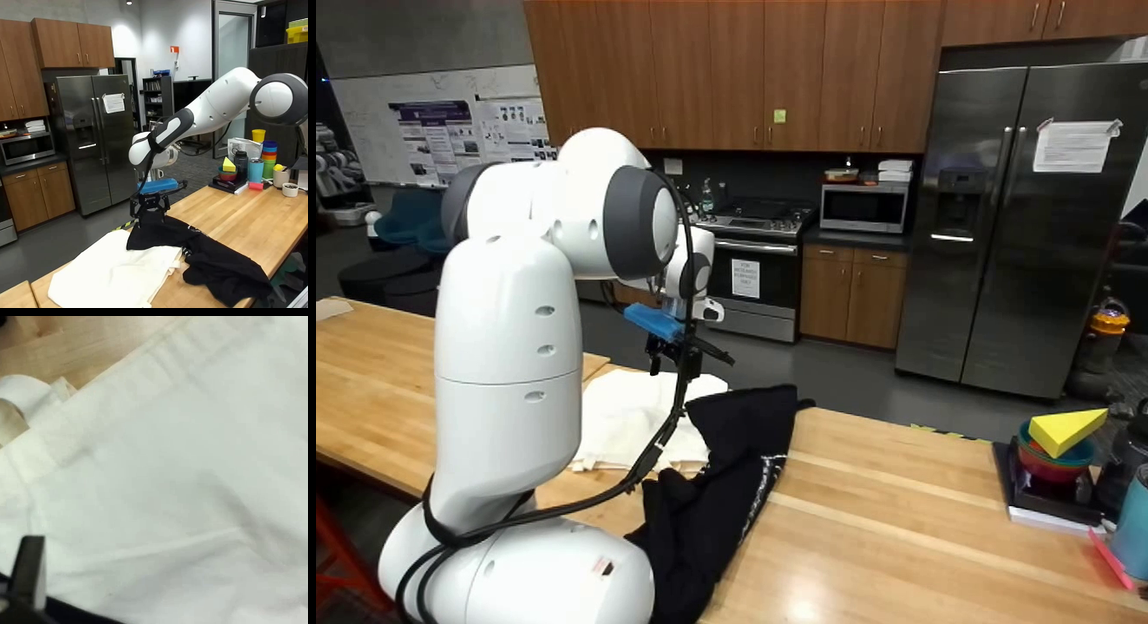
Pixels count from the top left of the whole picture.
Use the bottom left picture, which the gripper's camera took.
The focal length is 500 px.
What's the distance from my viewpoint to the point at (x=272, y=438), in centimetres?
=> 35.0 cm.
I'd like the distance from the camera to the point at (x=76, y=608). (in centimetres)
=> 30.4 cm.
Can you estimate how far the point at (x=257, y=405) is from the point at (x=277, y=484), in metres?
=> Close to 0.054 m.
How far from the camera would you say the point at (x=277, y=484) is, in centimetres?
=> That's 34.8 cm.
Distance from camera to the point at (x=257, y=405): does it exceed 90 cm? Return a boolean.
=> False
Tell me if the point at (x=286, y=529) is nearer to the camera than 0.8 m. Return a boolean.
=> True
